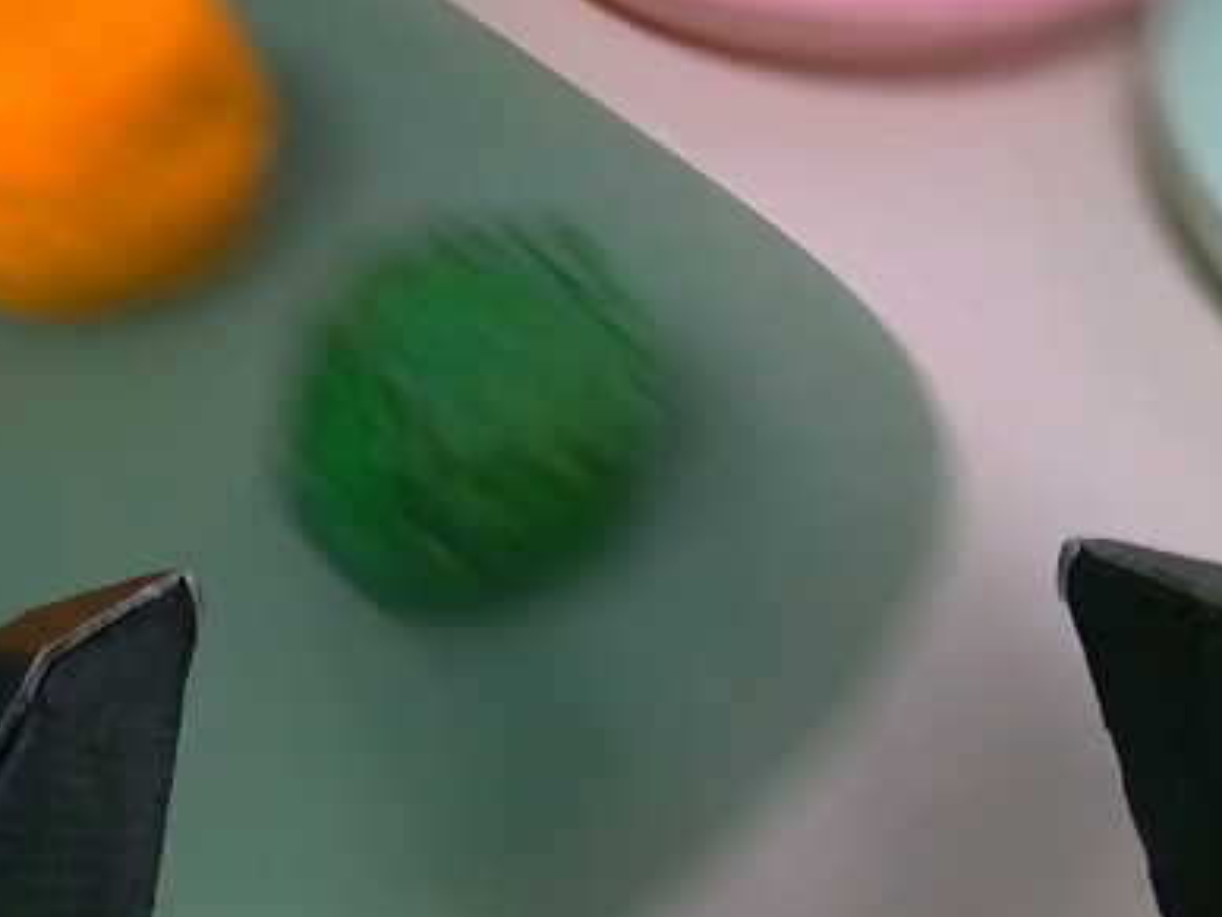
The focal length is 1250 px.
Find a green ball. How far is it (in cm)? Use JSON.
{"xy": [483, 414], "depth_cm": 16.7}
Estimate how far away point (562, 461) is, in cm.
16.9
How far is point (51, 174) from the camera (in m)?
0.192
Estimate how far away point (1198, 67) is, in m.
0.267
